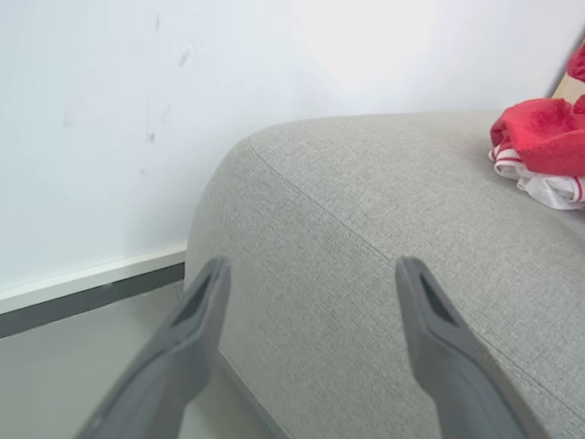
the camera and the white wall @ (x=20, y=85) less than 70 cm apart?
yes
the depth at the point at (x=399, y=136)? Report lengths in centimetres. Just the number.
45.8
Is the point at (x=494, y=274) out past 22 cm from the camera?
yes
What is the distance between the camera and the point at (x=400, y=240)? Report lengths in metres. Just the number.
0.324
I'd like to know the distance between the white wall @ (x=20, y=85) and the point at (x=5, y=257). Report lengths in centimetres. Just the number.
19.7
